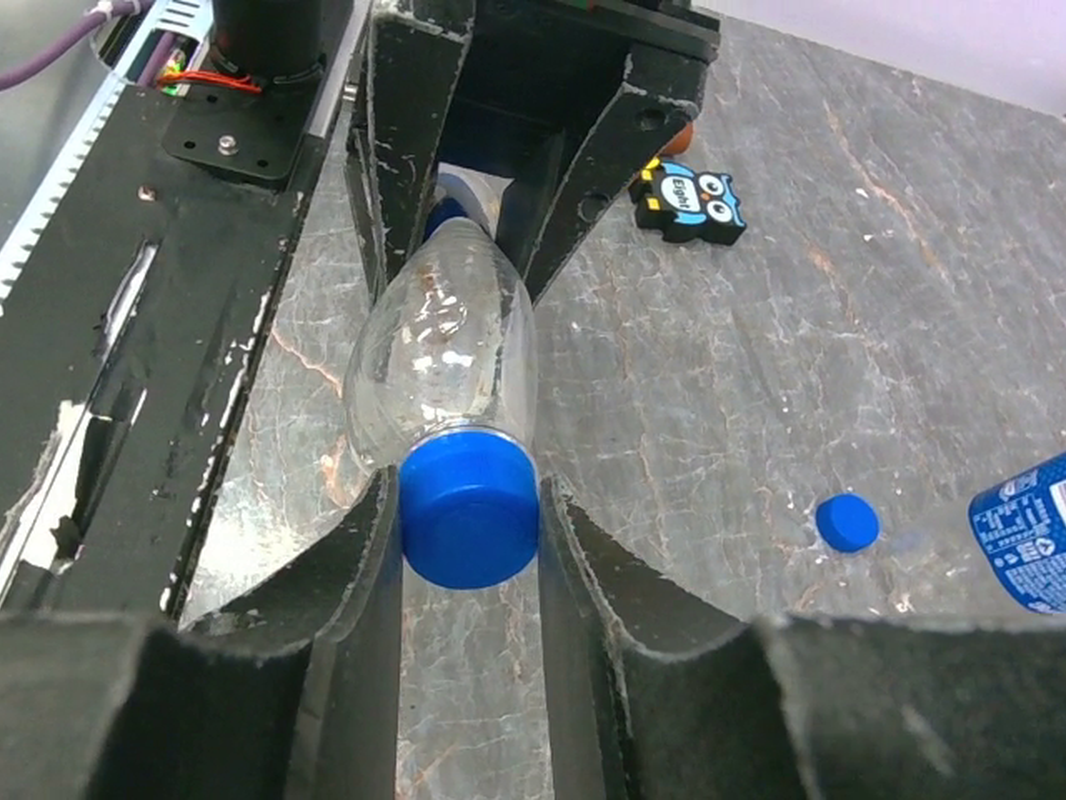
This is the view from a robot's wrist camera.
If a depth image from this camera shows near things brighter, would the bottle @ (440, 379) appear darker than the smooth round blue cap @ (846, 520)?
no
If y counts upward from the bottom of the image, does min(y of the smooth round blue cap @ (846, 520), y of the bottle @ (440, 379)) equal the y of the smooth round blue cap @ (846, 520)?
yes
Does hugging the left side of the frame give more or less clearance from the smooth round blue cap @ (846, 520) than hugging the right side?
more
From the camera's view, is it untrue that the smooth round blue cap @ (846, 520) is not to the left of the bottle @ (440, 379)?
no
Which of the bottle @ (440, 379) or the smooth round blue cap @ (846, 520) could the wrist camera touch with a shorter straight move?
the bottle
